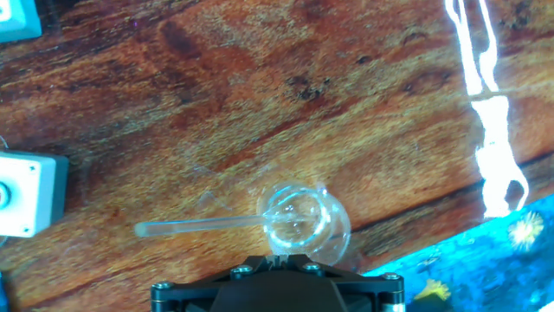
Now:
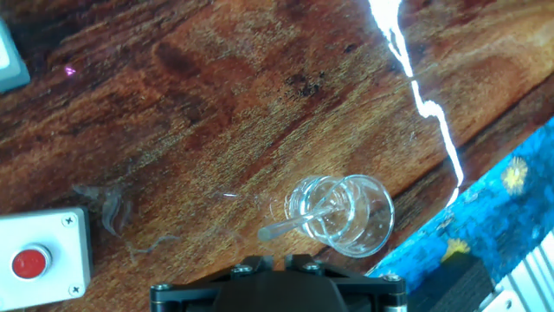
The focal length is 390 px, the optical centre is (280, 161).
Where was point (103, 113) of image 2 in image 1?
[100, 77]
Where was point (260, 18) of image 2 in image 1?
[272, 13]
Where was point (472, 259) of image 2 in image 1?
[447, 305]
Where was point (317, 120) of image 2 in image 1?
[310, 126]
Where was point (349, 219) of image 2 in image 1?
[315, 232]
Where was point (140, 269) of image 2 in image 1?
[104, 227]
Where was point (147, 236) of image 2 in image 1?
[117, 198]
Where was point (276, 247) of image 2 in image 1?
[239, 240]
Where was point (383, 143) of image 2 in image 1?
[377, 163]
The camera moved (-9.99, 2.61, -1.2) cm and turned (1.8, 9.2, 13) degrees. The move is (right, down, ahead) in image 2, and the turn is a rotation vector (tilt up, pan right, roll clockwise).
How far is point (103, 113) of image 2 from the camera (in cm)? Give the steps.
Match in image 1: (100, 77)
Lens distortion: small
Without the rotation = (100, 77) rotated by (-1.8, -9.2, -13) degrees = (4, 136)
Parallax in x = 4 - 103 = -99 px
Pixels from centre = 4 - 280 = -276 px
Depth = (focal length · move right - pixels from centre · move ahead) / parallax = (390 · (-9.99) - (-276) · (-1.2)) / (-99) = (-3896.1 - 331.2) / (-99) = -4227.3 / (-99) = 42.7 cm
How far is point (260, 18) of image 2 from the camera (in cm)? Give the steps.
Match in image 1: (272, 13)
Lens distortion: small
Without the rotation = (272, 13) rotated by (-1.8, -9.2, -13) degrees = (177, 36)
Parallax in x = 177 - 260 = -83 px
Pixels from centre = 177 - 280 = -103 px
Depth = (focal length · move right - pixels from centre · move ahead) / parallax = (390 · (-9.99) - (-103) · (-1.2)) / (-83) = (-3896.1 - 123.6) / (-83) = -4019.7 / (-83) = 48.4 cm
